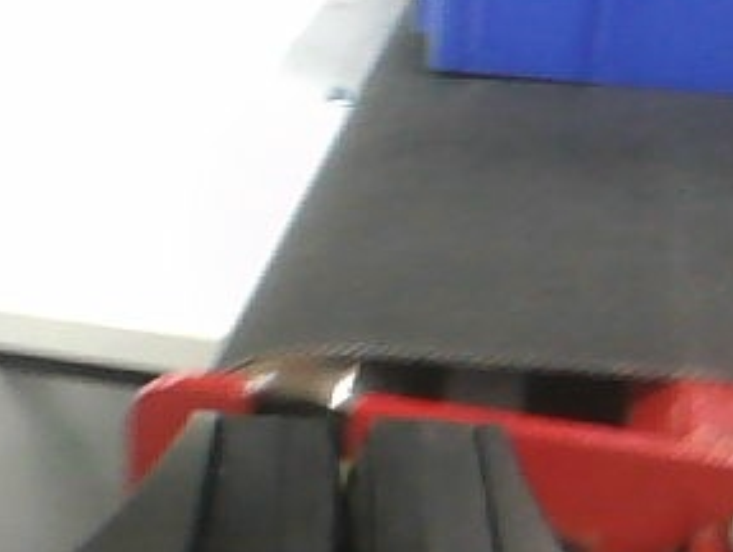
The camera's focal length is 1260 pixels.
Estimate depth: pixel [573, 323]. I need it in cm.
44.7
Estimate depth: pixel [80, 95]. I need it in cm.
72.0
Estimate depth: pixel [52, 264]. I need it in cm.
53.7
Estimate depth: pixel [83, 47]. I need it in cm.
79.7
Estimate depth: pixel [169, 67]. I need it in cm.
76.1
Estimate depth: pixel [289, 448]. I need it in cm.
11.9
